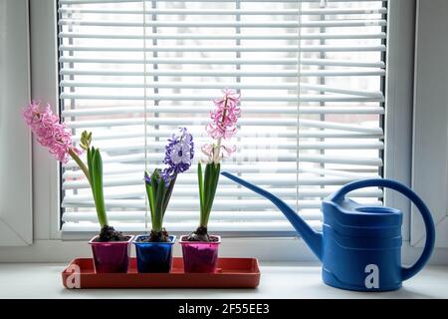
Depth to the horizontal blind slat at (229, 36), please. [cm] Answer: 186.9 centimetres
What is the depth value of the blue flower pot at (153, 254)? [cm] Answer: 173.9 centimetres
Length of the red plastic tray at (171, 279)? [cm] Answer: 36.3 centimetres
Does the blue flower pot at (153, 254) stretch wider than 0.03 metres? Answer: Yes
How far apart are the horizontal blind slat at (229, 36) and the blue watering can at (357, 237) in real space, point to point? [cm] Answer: 48.8 centimetres
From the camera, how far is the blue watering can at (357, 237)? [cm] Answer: 167.2 centimetres
